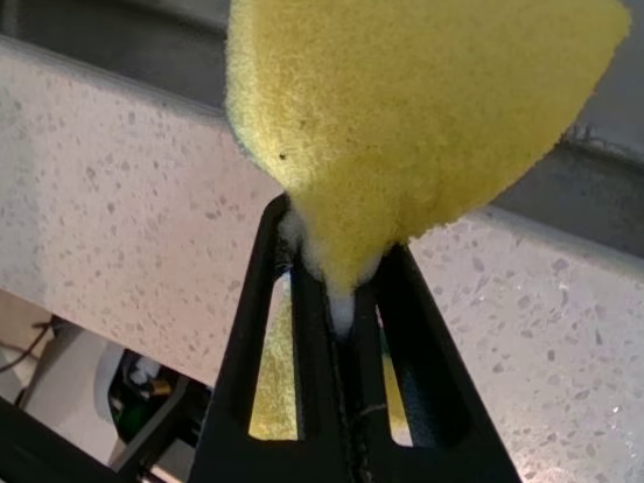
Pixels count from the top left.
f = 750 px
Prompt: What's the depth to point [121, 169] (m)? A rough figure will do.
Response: Approximately 0.29 m

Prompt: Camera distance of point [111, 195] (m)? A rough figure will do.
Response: Approximately 0.29 m

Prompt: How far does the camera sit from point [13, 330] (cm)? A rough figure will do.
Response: Approximately 130 cm

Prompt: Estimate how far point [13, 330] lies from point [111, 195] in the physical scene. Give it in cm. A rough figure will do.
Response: Approximately 113 cm

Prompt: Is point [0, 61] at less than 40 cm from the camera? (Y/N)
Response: Y

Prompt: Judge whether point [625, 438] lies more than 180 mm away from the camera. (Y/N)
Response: Y

